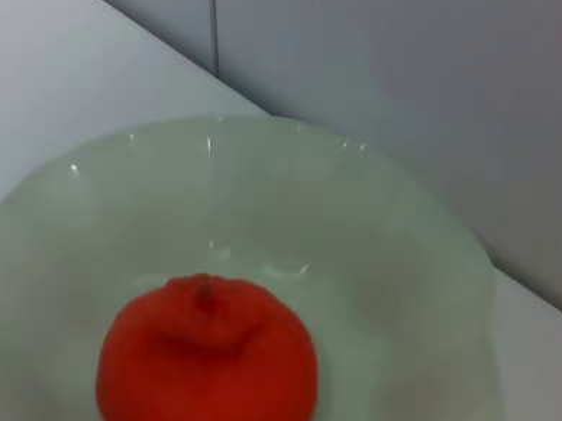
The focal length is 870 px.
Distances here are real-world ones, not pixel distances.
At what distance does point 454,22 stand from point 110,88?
0.210 meters

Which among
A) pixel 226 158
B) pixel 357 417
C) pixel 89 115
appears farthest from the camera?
pixel 89 115

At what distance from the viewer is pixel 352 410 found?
0.353m

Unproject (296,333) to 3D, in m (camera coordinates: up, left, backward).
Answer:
(-0.046, -0.006, -0.327)

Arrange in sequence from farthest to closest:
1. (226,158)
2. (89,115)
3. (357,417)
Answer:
(89,115)
(226,158)
(357,417)

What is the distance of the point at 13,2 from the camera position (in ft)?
1.762

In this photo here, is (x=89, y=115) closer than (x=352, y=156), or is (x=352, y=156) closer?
(x=352, y=156)

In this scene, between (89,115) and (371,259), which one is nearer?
(371,259)

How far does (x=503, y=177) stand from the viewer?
38.4 centimetres

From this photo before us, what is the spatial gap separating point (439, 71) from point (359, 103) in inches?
2.28

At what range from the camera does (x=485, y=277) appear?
0.339 metres

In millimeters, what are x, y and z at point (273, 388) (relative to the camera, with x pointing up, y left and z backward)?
(-65, 3, -318)

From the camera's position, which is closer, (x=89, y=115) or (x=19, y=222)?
(x=19, y=222)

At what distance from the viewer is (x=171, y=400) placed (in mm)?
313

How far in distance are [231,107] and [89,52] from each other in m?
0.094

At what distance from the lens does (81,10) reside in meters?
0.533

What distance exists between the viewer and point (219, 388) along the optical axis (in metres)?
0.315

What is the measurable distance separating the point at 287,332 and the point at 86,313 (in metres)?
0.098

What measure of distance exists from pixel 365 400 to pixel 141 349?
0.319 ft

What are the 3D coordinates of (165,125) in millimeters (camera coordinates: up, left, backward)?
(38, 51, -391)

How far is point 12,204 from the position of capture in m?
0.354

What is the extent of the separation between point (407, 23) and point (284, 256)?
11.5 centimetres

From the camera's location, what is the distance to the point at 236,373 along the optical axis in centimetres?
31.6
